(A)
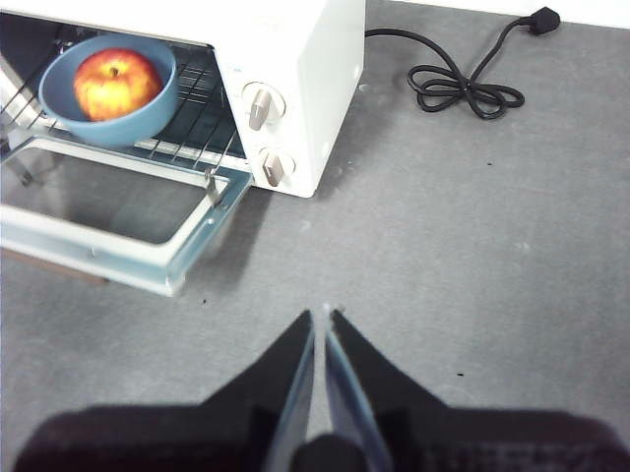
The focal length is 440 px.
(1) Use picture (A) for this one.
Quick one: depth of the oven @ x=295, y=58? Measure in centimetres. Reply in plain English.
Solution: Roughly 31.5 centimetres from the viewpoint.
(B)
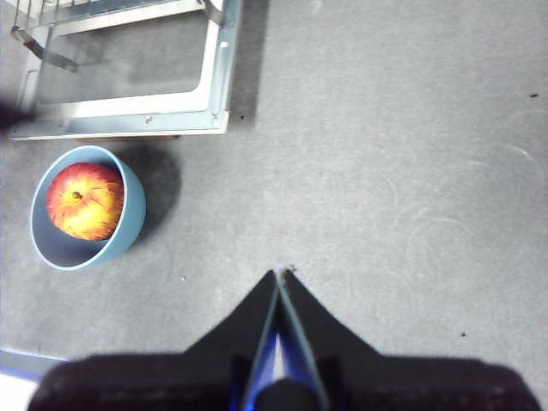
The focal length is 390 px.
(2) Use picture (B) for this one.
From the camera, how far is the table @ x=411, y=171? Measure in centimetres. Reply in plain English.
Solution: Somewhere near 31.7 centimetres.
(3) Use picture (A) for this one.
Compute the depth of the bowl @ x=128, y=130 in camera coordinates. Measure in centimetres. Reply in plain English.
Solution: The bowl @ x=128, y=130 sits about 38.5 centimetres away.
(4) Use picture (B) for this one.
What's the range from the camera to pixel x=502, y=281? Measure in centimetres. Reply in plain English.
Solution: About 27.7 centimetres.
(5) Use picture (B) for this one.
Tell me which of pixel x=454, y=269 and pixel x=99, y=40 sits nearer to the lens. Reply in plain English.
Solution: Looks like pixel x=454, y=269.
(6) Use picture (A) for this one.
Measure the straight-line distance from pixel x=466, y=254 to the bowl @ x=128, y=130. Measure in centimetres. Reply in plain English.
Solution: That's roughly 33.9 centimetres.
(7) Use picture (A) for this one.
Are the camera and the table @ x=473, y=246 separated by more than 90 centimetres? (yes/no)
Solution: no
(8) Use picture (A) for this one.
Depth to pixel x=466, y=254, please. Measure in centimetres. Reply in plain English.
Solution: 45.1 centimetres from the camera.
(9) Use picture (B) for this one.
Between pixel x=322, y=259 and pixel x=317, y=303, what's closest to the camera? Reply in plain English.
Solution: Looks like pixel x=317, y=303.
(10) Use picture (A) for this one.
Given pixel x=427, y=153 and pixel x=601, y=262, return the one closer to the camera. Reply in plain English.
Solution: Looks like pixel x=601, y=262.
